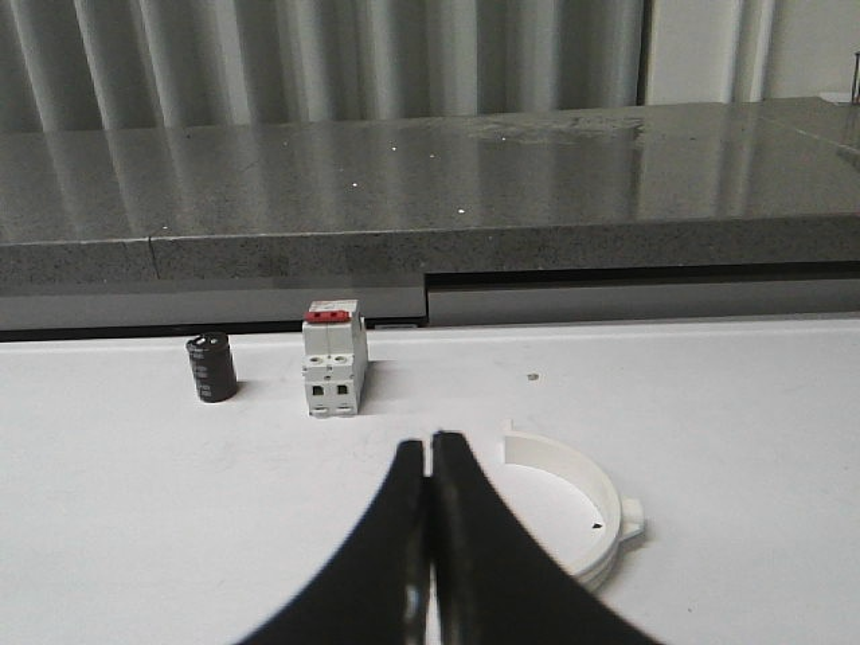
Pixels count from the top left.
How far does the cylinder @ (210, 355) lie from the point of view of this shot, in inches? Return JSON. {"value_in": 19.1}
